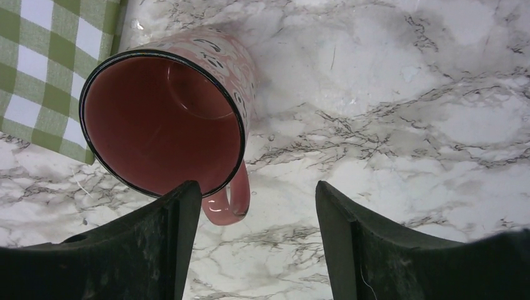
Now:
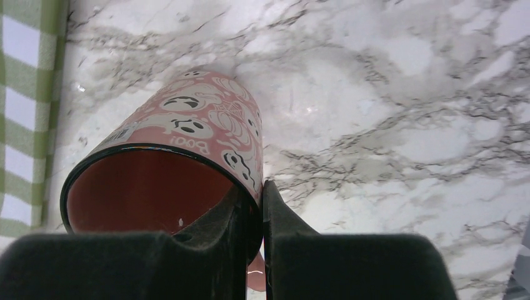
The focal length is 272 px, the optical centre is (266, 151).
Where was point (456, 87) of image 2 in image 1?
[515, 63]
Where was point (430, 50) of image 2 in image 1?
[491, 18]
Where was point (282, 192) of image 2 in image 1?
[311, 153]
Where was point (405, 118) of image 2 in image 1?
[451, 92]
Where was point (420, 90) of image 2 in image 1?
[472, 62]
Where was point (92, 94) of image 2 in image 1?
[148, 33]
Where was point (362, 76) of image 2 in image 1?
[410, 40]
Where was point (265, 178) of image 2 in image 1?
[297, 136]
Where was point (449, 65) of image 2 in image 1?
[511, 37]
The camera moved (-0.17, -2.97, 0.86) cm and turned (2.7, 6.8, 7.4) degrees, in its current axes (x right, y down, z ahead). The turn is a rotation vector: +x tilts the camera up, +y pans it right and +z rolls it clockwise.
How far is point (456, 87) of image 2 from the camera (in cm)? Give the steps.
Match in image 1: (515, 63)
Lens distortion: small
With the camera's turn undone = (515, 63) rotated by (-2.7, -6.8, -7.4) degrees = (447, 58)
Parallax in y = 58 − 87 = -29 px
Pixels from centre = 58 − 151 = -93 px
Depth = (focal length × move down − pixels from centre × move ahead) / parallax = (272 × (-2.97) − (-93) × 0.86) / (-29) = (-807.84 − (-79.98)) / (-29) = -727.86 / (-29) = 25.1 cm
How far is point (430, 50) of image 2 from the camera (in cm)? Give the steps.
Match in image 1: (491, 18)
Lens distortion: small
With the camera's turn undone = (491, 18) rotated by (-2.7, -6.8, -7.4) degrees = (422, 20)
Parallax in y = 20 − 50 = -30 px
Pixels from centre = 20 − 151 = -131 px
Depth = (focal length × move down − pixels from centre × move ahead) / parallax = (272 × (-2.97) − (-131) × 0.86) / (-30) = (-807.84 − (-112.66)) / (-30) = -695.18 / (-30) = 23.2 cm
